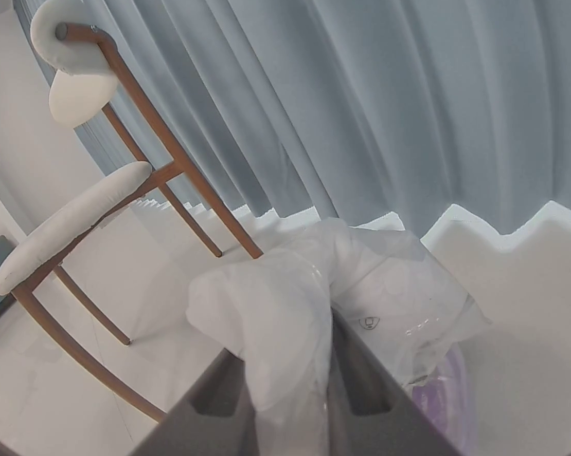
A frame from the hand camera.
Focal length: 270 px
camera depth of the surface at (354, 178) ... 58.6 cm
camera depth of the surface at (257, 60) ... 45.8 cm
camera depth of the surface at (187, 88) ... 65.7 cm
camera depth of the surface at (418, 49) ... 34.2 cm
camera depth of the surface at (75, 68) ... 30.0 cm
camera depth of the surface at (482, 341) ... 34.3 cm
